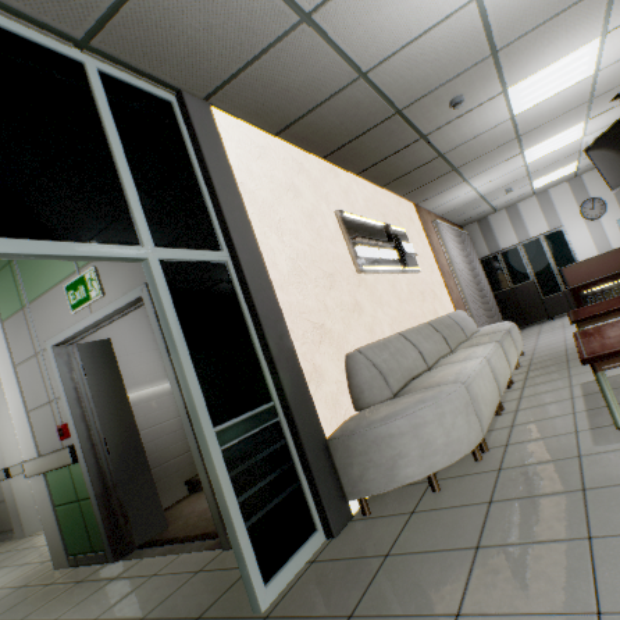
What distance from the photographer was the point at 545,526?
2.17 meters

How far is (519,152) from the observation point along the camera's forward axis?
7.66 m

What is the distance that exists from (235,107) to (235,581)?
3482mm

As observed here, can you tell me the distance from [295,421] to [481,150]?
576cm

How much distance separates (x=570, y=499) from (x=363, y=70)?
3473mm

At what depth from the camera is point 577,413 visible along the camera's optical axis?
3661 millimetres

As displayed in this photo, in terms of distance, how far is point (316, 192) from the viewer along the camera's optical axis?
4.75 m

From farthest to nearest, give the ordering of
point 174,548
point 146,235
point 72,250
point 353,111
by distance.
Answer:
point 353,111
point 174,548
point 146,235
point 72,250

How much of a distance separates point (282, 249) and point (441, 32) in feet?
7.16

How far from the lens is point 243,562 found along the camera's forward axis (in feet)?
7.64

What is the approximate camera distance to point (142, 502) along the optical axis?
4453mm

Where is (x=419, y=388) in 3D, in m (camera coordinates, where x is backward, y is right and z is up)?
(-3.72, 0.91, -0.66)

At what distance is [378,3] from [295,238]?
71.7 inches

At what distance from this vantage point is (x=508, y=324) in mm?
7336

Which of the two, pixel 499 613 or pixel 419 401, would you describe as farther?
pixel 419 401

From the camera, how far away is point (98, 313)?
12.8 feet

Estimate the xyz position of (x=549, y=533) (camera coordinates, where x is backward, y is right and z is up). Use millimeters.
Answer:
(-2101, 1136, -1058)

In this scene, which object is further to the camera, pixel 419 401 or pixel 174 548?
pixel 174 548

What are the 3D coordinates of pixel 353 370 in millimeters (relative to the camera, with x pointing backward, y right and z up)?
(-3744, 369, -511)

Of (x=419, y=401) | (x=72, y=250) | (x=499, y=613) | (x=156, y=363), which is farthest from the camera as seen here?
(x=156, y=363)

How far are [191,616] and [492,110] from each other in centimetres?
597

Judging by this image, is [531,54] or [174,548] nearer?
[174,548]

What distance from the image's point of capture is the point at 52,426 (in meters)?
4.41
